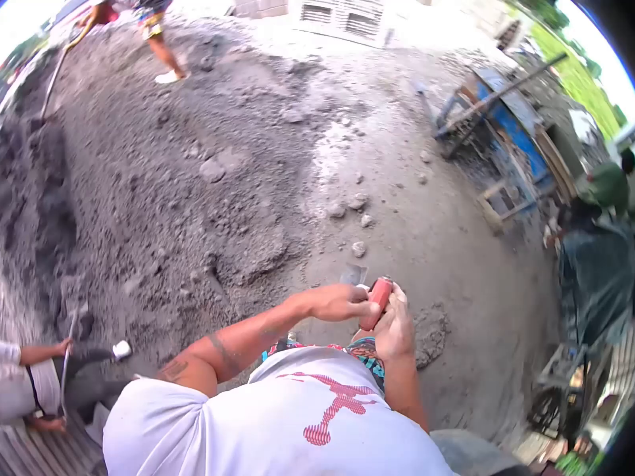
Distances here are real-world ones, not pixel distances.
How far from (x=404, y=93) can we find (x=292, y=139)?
4.517 ft

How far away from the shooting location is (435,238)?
1765 mm

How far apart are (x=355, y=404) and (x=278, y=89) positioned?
2180mm

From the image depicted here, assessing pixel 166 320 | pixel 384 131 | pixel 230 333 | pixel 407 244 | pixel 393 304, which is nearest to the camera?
pixel 230 333

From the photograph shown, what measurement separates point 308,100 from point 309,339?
188.3 cm

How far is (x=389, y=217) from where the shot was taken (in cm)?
178.0

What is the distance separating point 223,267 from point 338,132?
1417 millimetres

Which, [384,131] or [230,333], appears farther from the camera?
[384,131]

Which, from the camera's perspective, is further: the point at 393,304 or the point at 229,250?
the point at 229,250

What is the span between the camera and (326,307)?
1.352 ft

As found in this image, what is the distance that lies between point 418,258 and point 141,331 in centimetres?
208.2

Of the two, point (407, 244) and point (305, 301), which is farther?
point (407, 244)

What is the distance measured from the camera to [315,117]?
1953 mm

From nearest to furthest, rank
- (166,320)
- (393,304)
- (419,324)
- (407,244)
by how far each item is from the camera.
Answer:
(393,304)
(166,320)
(419,324)
(407,244)

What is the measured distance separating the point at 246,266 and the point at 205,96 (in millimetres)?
1374

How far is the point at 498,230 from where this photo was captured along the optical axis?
1855 mm

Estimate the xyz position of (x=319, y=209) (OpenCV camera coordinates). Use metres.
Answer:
(0.015, -0.194, 1.697)

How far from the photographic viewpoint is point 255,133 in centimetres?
155.5

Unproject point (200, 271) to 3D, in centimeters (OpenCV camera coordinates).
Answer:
(-68.2, 19.2, 130.9)

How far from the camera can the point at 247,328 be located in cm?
38.2

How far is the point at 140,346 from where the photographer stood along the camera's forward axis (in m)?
1.304

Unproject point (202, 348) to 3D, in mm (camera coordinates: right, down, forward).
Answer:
(-192, 189, 356)

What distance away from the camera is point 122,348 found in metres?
1.265
